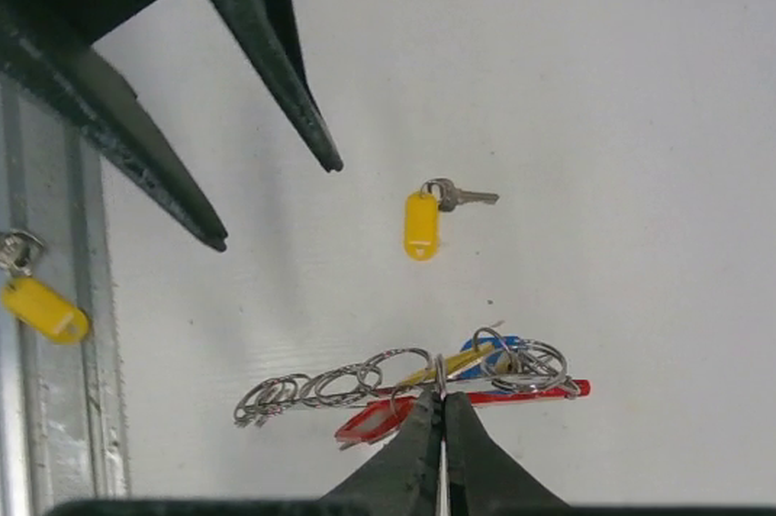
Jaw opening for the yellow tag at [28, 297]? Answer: approximately 21 mm
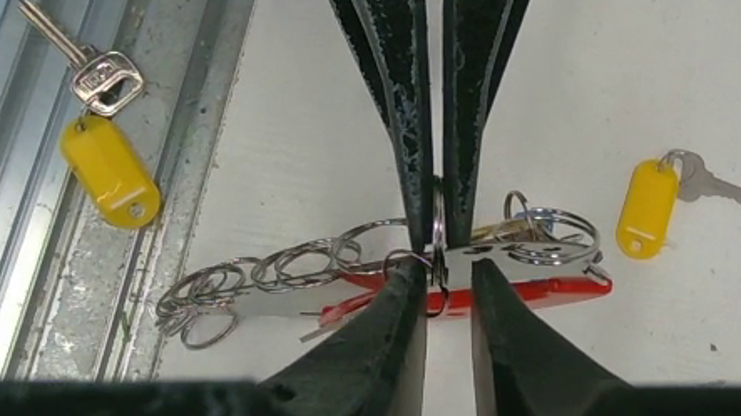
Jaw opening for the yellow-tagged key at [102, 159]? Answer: approximately 22 mm
